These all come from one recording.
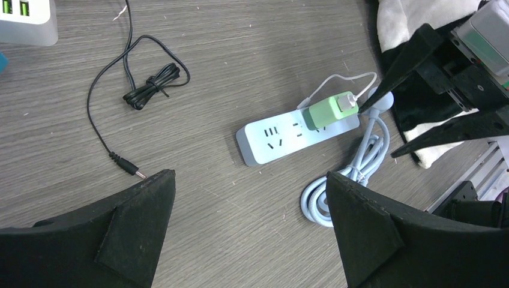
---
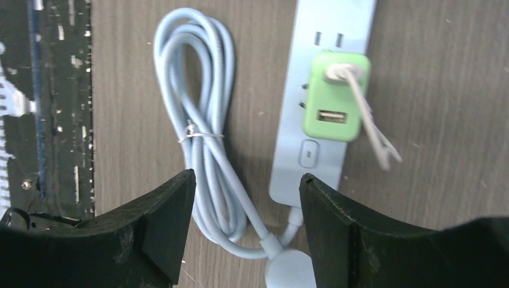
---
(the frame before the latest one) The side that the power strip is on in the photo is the left.
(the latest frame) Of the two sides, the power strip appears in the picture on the right.
